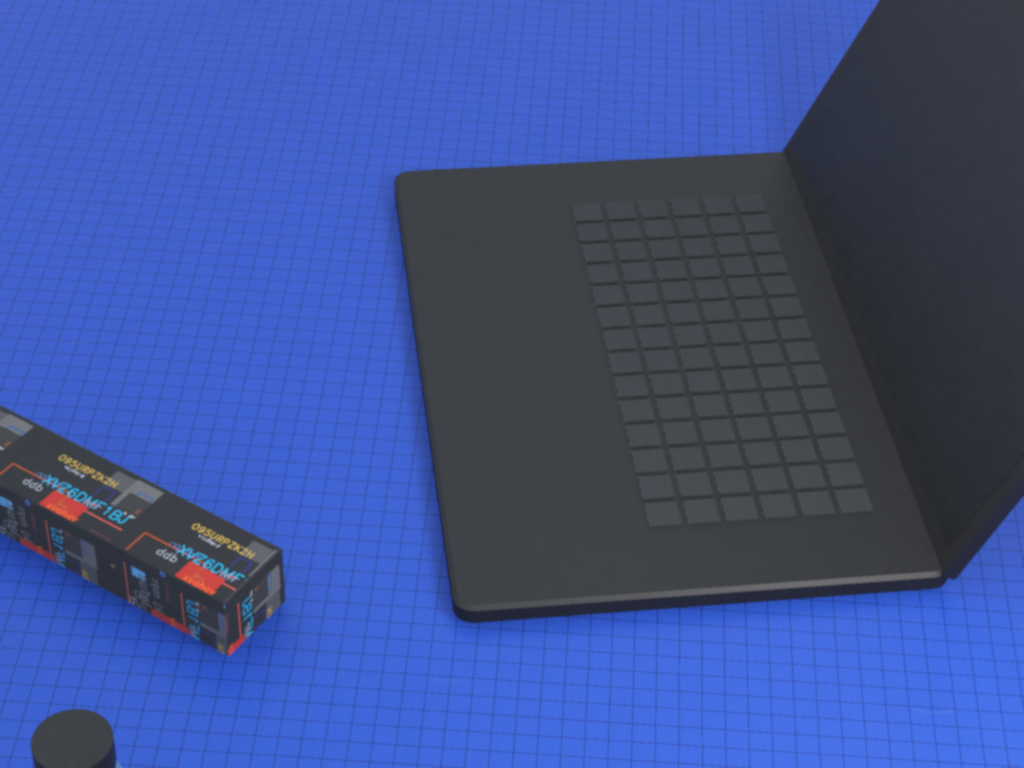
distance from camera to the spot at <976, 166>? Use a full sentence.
The spot at <976, 166> lies at roughly 109.6 cm from the camera.
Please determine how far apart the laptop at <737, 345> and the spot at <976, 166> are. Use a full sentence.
As the crow flies, the laptop at <737, 345> to the spot at <976, 166> is 15.6 cm.
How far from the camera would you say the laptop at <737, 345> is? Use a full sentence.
The estimated depth of the laptop at <737, 345> from the camera is 115.4 cm.
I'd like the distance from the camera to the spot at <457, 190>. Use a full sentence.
In camera coordinates, the spot at <457, 190> has a depth of 125.5 cm.
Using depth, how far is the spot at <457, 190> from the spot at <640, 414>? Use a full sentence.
The segment joining the spot at <457, 190> and the spot at <640, 414> has a length of 21.6 cm.
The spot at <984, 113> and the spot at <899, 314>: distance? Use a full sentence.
The spot at <899, 314> lies at a distance from the spot at <984, 113> of about 11.1 cm.
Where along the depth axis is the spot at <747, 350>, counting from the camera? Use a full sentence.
From where the picture was taken, the spot at <747, 350> is about 115.3 cm away.
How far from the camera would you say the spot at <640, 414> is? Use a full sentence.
The z-distance from the camera to the spot at <640, 414> is 111.1 cm.
